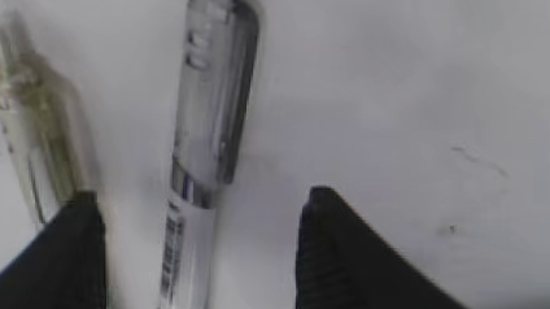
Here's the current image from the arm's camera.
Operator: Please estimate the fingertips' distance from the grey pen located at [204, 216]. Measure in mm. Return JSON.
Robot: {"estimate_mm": 28}
